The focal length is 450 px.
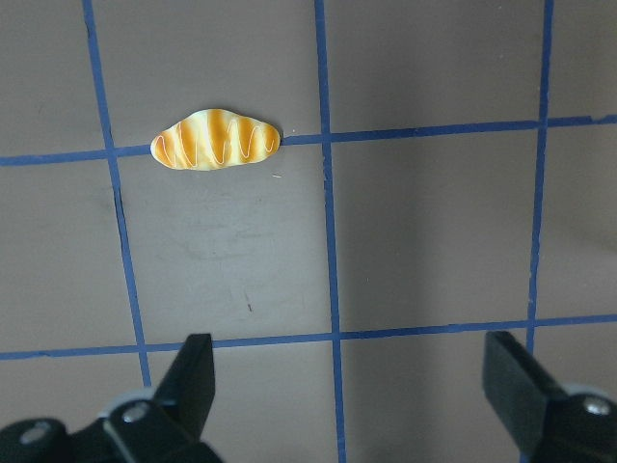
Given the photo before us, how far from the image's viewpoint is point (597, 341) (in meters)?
0.56

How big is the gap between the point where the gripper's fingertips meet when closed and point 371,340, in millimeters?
415

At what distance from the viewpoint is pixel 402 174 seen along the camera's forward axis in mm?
510

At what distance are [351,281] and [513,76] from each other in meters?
0.29

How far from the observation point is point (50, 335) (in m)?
0.55

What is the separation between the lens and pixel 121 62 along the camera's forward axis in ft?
1.57

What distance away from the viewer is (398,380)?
0.57m

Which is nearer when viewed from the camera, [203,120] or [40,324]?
[203,120]

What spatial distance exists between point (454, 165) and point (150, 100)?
1.123ft

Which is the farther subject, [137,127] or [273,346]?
[273,346]

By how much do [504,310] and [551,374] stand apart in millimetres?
113

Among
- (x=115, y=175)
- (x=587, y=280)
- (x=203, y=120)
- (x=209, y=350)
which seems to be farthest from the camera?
(x=587, y=280)

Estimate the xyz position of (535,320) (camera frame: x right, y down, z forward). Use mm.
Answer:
(270, 112, 554)

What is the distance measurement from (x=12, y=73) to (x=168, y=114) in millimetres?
170

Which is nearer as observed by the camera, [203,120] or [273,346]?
[203,120]

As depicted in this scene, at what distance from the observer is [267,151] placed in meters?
0.49

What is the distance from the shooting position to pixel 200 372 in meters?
0.13

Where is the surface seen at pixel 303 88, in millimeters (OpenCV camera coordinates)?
(-14, -153, 487)

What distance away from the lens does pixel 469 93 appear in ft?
1.61

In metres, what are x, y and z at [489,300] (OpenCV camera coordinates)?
(0.210, 0.085, 0.548)

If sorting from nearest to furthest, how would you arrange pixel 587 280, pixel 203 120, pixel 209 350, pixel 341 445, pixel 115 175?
pixel 209 350 < pixel 203 120 < pixel 115 175 < pixel 587 280 < pixel 341 445

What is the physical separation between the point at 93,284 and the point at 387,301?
13.84 inches

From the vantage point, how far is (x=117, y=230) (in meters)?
0.52

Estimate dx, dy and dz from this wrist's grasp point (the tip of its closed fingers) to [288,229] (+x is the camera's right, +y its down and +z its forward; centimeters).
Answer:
(-4.4, -4.0, 36.5)

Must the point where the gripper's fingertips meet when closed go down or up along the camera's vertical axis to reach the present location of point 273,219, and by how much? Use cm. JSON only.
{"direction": "up", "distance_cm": 5.1}

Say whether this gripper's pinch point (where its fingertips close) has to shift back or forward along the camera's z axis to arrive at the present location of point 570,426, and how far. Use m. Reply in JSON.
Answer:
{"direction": "back", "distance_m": 0.067}

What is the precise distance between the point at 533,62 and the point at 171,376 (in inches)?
19.90
